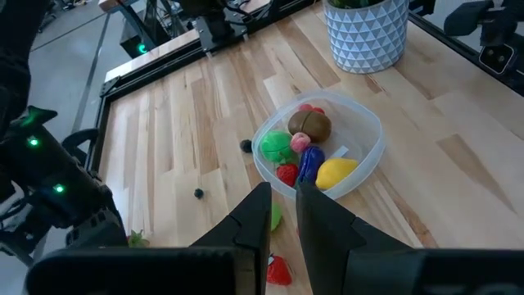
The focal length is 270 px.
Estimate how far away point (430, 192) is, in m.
0.329
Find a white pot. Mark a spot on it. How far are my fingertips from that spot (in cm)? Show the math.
Where the fingertips would meet: pixel (288, 196), depth ~ 11.0 cm
White pot: pixel (368, 29), depth ~ 40.5 cm
Ahead = object depth - fingertip depth = 40.5 - 11.0 = 29.5 cm
Right of the fingertips ~ 15.1 cm
Down from the fingertips ~ -20.5 cm
Distance = sqrt(ahead**2 + right**2 + down**2) = sqrt(29.5**2 + 15.1**2 + (-20.5)**2) = 39.0 cm
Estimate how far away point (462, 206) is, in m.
0.309
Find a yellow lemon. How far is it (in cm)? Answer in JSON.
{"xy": [337, 167], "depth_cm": 33.0}
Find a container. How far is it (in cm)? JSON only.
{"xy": [357, 133], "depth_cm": 41.3}
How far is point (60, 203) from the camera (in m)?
0.284
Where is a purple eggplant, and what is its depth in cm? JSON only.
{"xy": [313, 158], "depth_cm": 36.5}
